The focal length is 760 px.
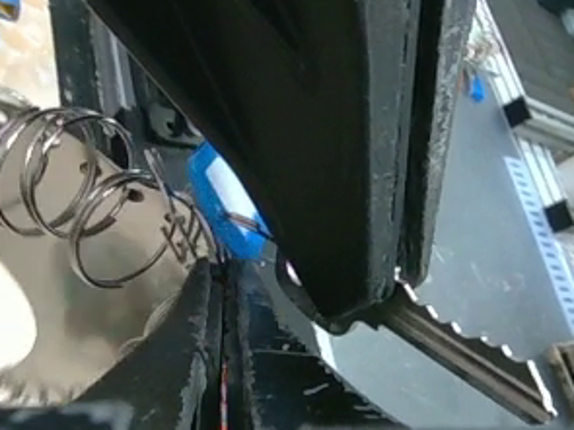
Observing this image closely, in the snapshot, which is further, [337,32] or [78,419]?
[337,32]

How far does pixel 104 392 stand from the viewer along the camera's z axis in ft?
0.273

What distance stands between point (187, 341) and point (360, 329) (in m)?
0.415

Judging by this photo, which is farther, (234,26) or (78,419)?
(234,26)

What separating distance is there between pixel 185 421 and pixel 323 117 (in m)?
0.045

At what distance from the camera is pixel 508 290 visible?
66.9 cm

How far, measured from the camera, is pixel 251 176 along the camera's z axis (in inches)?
4.66

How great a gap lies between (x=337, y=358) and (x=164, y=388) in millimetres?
402

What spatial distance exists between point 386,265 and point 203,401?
1.43 inches

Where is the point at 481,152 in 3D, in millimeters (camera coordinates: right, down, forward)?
(187, -61, 752)

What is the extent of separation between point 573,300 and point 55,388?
1.842ft

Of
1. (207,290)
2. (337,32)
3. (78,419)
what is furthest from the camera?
(207,290)

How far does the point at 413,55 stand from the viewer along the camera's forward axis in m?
0.100

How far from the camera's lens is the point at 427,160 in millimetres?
106

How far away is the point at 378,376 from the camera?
499 millimetres

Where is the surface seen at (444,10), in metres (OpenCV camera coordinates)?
(0.020, -0.026, 0.098)

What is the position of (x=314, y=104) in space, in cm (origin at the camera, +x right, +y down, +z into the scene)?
(0.3, -1.5, 10.1)

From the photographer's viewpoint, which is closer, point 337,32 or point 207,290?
point 337,32

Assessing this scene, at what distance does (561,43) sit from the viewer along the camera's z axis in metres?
4.055

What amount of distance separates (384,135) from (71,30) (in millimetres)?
404

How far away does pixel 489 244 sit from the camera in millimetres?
682

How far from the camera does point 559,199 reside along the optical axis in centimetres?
84.2

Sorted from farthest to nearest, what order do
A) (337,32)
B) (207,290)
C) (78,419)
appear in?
(207,290), (337,32), (78,419)
